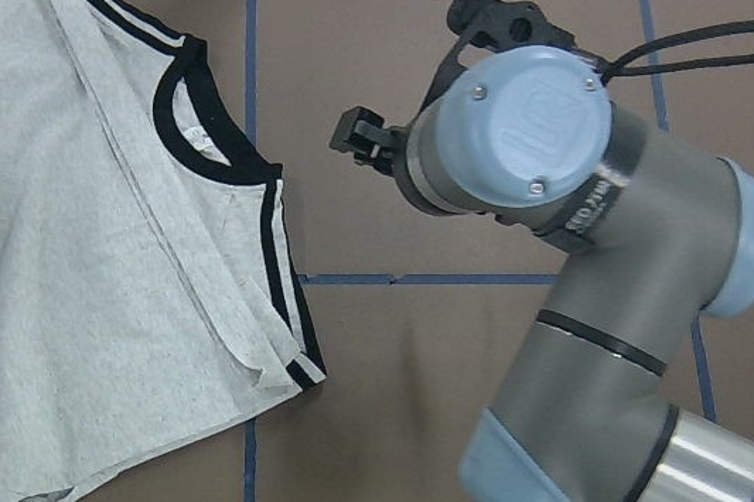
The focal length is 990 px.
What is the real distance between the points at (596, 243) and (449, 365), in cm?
34.4
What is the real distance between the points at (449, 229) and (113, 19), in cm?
39.7
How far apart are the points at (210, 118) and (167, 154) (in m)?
0.063
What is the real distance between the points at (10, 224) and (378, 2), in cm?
44.4
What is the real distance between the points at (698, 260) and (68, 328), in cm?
53.7
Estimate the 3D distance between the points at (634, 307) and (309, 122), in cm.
52.4
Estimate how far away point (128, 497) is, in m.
0.824
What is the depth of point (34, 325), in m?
0.862
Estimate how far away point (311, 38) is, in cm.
98.9
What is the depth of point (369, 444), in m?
0.845
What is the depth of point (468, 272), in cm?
90.2
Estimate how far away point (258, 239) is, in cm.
90.1
